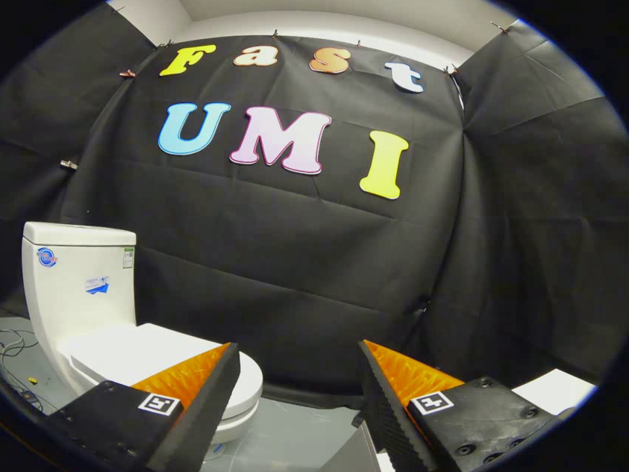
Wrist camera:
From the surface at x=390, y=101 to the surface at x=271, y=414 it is 1454 mm.
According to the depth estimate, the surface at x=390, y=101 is 889 mm from the camera.
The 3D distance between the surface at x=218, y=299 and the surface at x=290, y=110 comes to 882 mm.
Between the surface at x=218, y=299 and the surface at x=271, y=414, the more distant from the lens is the surface at x=218, y=299.
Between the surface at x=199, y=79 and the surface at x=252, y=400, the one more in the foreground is the surface at x=252, y=400.
